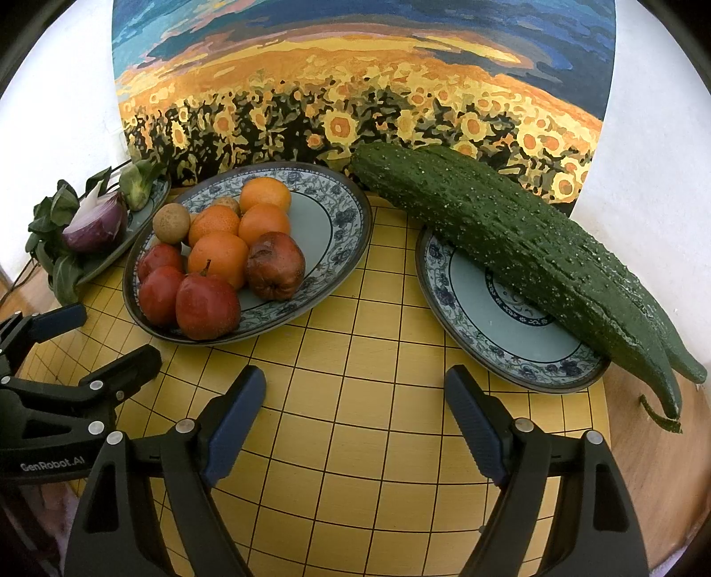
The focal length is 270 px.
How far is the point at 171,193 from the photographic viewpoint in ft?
0.787

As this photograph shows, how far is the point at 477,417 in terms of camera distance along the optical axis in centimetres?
7.7

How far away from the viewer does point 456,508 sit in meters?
0.084

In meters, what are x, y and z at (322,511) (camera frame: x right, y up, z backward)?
(-0.014, -0.086, -0.085)

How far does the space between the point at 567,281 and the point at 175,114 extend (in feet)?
1.125

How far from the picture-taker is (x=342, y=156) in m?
0.207

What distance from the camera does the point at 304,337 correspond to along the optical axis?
0.135m

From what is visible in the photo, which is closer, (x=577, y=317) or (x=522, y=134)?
(x=577, y=317)

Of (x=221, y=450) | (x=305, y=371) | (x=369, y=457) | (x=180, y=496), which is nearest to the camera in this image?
(x=180, y=496)

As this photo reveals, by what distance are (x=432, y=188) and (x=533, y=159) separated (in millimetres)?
122

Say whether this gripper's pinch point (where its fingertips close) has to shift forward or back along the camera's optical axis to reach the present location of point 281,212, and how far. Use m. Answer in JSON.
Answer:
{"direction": "forward", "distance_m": 0.021}

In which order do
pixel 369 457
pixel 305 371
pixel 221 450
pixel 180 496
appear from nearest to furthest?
pixel 180 496
pixel 221 450
pixel 369 457
pixel 305 371

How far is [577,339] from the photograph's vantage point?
0.408 feet

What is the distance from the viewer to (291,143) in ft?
0.669

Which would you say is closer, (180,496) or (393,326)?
(180,496)

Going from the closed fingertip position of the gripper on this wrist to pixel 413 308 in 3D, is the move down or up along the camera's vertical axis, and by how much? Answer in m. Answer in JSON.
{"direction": "up", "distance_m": 0.031}

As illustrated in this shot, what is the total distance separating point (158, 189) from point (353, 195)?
22.1cm

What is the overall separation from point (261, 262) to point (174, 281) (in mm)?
45

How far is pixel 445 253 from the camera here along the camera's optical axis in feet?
0.532

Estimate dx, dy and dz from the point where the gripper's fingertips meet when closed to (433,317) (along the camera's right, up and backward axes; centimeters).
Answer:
(4.0, 2.6, -1.4)

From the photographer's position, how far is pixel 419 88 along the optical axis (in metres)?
0.153

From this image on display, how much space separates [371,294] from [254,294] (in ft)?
0.214

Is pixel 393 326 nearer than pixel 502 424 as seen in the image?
No

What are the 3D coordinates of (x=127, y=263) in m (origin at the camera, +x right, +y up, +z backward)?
(-0.163, 0.024, -0.143)

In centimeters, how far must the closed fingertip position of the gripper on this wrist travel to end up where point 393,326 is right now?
3.0

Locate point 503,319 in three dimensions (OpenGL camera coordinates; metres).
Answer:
(0.082, -0.012, -0.136)

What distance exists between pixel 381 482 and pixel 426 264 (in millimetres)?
113
